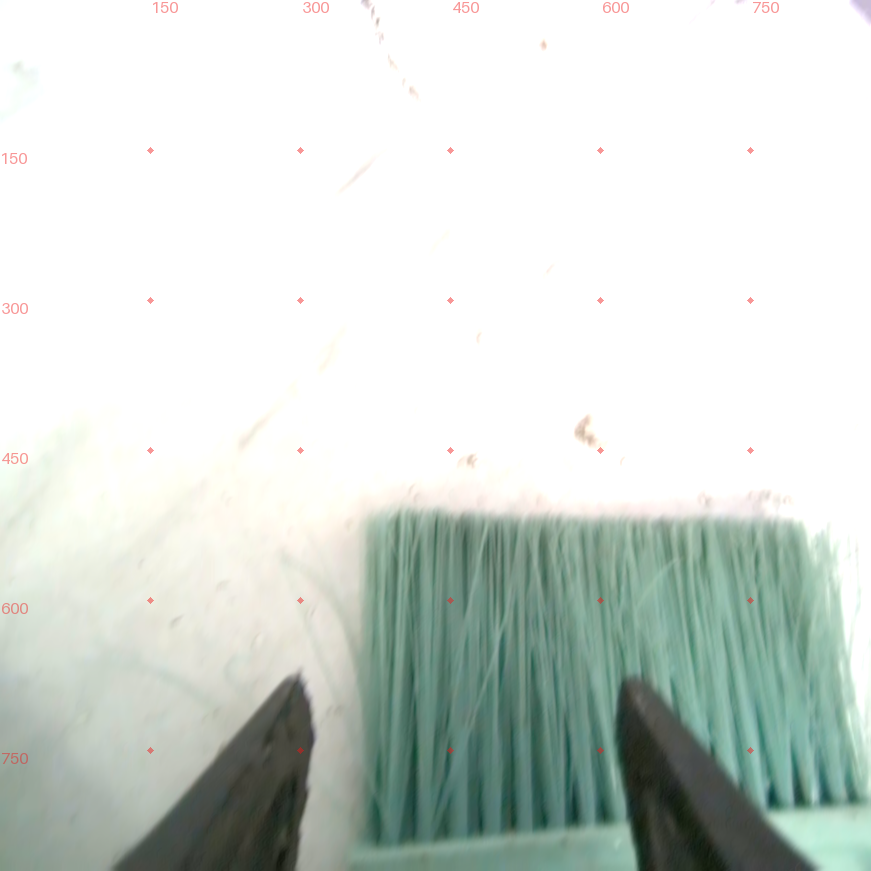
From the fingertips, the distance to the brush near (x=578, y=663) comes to 3.3cm.
